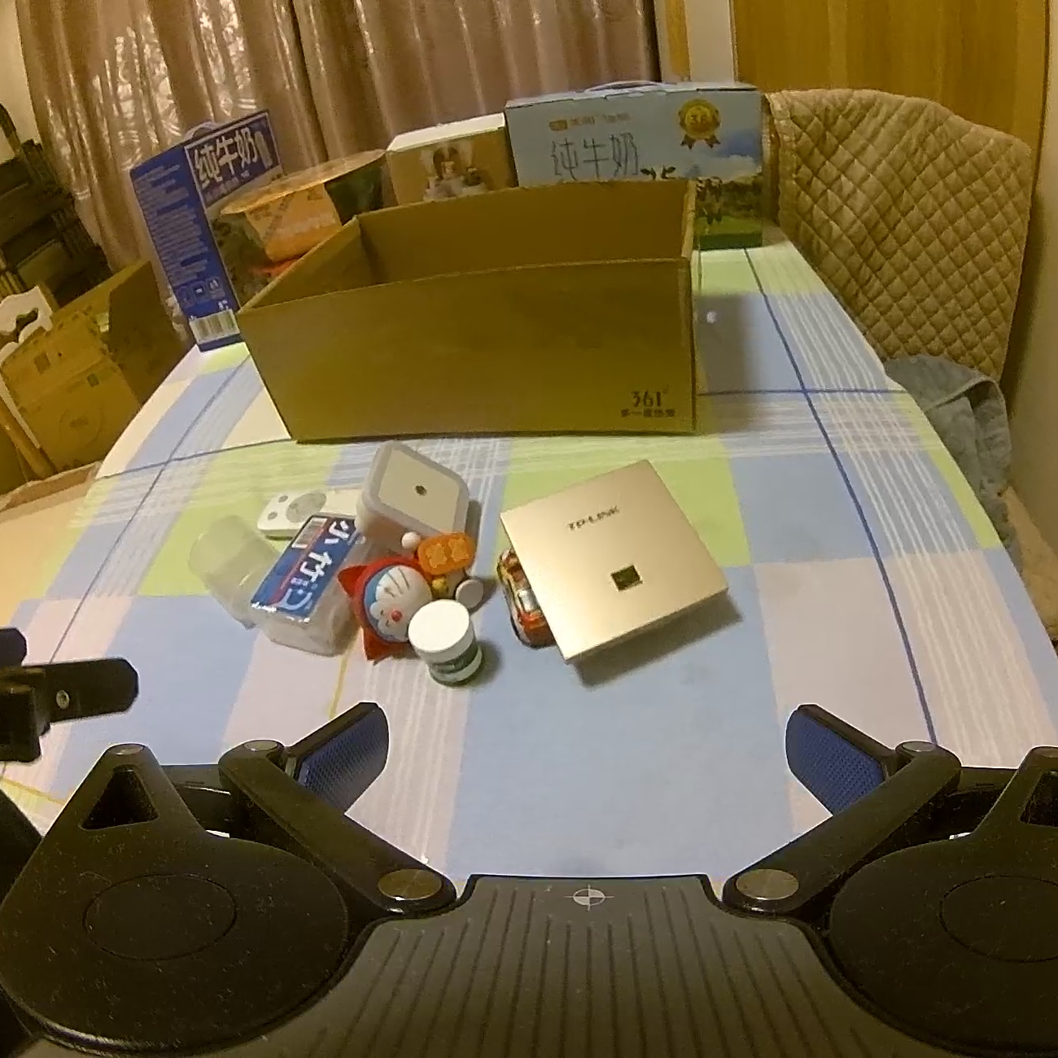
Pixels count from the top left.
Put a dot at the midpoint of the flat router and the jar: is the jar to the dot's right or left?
Left.
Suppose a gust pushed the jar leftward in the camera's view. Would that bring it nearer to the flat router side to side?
No.
